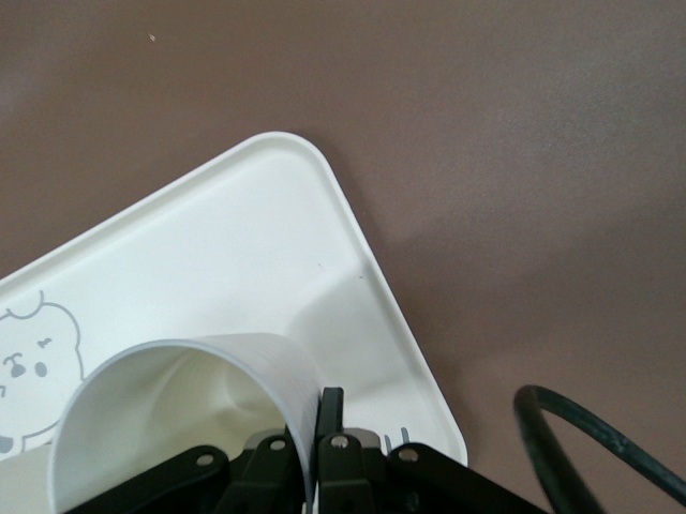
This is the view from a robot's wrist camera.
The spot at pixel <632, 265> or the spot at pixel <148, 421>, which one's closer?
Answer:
spot at pixel <148, 421>
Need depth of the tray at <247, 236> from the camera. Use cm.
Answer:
23.6
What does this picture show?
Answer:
It shows a black gripper pinching the side of a white cup above a white tray on a brown surface.
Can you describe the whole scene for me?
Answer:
A black gripper is holding a white cup by its wall over a white tray with rounded corners and grey cartoon line drawings. The tray lies on a plain brown surface. A dark cable curves in at the lower right.
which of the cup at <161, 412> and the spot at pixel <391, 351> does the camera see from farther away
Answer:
spot at pixel <391, 351>
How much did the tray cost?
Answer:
Can't tell from the photo.
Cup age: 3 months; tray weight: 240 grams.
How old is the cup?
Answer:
The cup is 3 months old.
